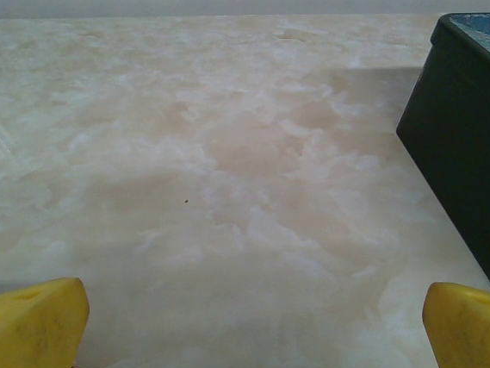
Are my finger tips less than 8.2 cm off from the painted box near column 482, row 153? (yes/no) no
